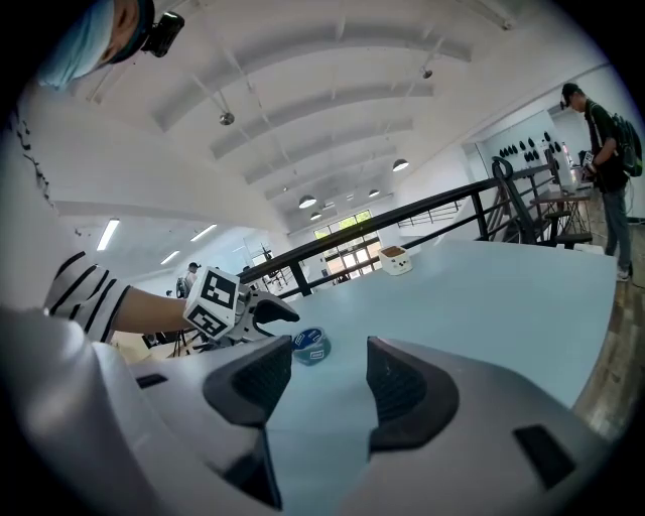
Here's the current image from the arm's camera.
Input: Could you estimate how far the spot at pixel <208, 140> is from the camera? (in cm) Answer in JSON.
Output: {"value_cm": 212.6}
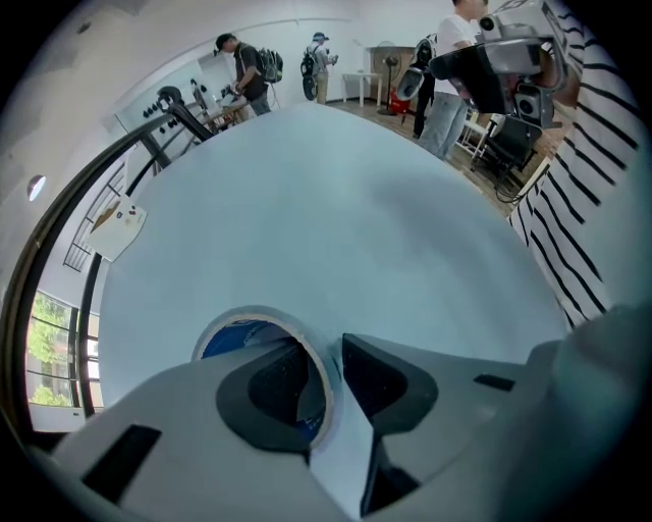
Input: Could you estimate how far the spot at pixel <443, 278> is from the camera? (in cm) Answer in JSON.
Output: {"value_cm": 13.0}
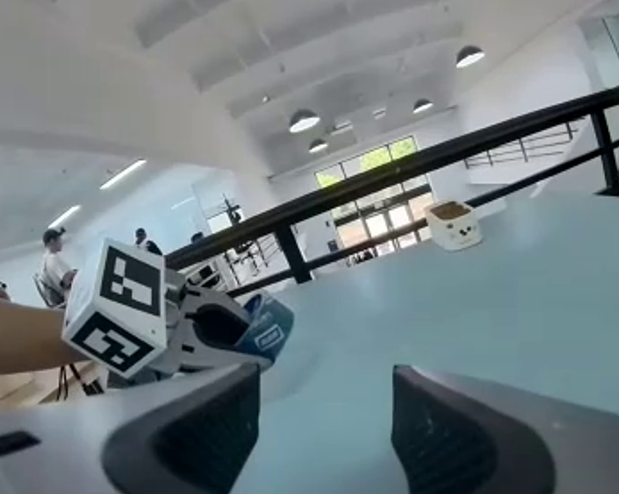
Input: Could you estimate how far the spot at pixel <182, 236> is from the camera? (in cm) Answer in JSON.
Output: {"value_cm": 526.8}
